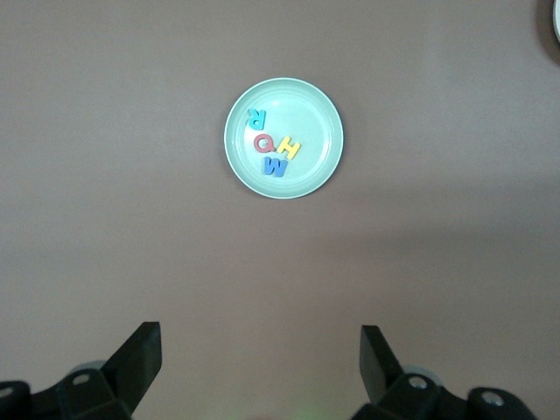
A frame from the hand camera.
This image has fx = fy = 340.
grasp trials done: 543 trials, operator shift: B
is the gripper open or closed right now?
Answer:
The gripper is open, with its two fingers spread well apart.
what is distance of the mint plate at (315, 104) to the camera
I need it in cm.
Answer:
57.1cm.
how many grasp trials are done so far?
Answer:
543 grasp trials are done.
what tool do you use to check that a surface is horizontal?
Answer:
A spirit level
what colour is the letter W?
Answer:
The W is blue.
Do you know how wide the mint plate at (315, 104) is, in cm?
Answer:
20.0cm.
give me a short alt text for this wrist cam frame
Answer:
Toy letters on a round plate, seen from above
